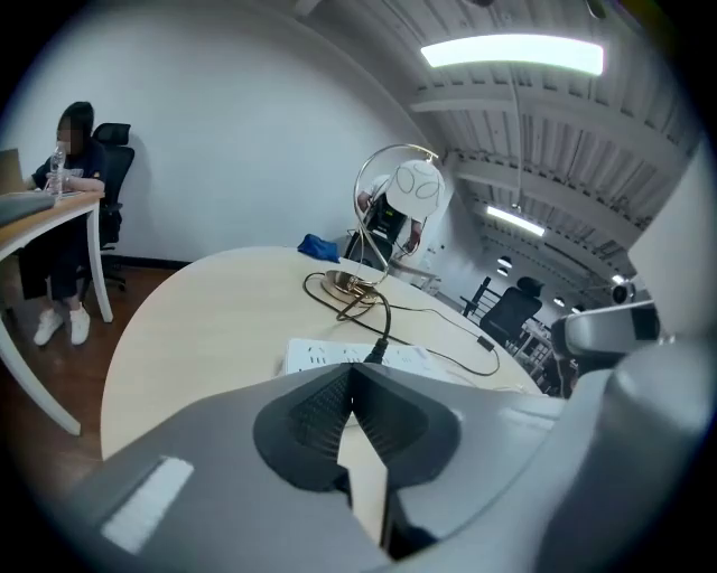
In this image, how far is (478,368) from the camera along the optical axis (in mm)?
320

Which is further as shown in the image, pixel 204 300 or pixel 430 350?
pixel 430 350

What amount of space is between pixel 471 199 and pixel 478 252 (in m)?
1.644

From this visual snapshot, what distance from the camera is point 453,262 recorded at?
394.0 cm

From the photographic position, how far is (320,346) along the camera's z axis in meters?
0.170

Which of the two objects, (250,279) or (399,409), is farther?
(250,279)

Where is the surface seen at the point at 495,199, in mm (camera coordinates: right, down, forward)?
(2860, -1756, 2683)

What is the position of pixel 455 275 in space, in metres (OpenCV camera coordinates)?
(2.618, -0.239, 4.113)

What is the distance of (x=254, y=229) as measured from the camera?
1.309 meters

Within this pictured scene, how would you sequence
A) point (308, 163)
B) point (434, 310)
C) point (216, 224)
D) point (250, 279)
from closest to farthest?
point (250, 279), point (434, 310), point (216, 224), point (308, 163)

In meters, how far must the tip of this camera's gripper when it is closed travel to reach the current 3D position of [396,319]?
0.293

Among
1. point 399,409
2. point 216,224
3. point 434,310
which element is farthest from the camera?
point 216,224

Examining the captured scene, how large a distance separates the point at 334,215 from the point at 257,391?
71.30 inches

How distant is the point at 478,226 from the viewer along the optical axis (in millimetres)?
3859

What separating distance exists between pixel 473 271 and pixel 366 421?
17.808ft

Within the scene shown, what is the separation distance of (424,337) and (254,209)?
5.007 feet

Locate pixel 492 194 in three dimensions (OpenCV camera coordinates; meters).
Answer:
(2.683, -1.799, 2.577)

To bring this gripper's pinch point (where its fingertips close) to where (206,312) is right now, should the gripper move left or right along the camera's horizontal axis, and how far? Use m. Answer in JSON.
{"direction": "left", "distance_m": 0.193}

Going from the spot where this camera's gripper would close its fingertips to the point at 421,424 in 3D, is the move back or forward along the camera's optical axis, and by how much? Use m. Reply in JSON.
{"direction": "back", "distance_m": 0.056}

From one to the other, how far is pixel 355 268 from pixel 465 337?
471 millimetres

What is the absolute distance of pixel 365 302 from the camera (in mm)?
382

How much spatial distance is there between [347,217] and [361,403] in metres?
1.891

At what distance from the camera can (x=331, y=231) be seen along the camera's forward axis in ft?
5.781

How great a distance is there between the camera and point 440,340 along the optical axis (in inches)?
14.76

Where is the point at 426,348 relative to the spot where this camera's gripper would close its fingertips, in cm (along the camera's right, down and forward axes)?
(13.3, 7.6, 20.7)

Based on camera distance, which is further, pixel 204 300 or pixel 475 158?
pixel 475 158

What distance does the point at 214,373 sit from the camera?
0.378 feet
